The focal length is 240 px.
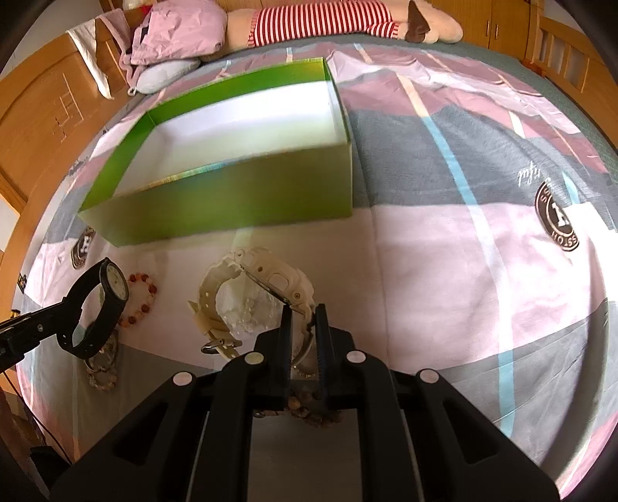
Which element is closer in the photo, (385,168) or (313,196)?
(313,196)

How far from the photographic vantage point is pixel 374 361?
7.5cm

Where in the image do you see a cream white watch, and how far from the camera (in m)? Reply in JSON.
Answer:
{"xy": [270, 273], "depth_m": 0.110}

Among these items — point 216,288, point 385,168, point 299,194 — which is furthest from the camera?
point 385,168

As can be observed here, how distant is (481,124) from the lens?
0.643 feet

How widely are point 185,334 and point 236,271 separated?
3.66 inches

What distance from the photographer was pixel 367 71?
0.297 meters

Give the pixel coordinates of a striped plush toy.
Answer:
[328,19]

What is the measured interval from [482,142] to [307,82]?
232mm

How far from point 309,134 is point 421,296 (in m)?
0.211

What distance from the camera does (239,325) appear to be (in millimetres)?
133

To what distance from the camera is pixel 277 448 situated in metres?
0.115

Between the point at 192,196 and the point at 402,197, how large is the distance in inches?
6.75

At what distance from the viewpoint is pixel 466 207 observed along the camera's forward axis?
0.178m

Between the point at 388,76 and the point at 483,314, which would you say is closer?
the point at 483,314

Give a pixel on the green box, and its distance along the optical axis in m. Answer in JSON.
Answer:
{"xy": [240, 201], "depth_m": 0.169}

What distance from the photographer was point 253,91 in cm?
26.0

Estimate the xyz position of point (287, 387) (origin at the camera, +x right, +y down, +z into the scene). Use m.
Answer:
(-0.006, 0.044, 0.068)

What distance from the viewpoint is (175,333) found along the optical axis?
6.47 inches

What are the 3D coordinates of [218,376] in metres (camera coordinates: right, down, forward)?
(-0.029, 0.041, 0.067)
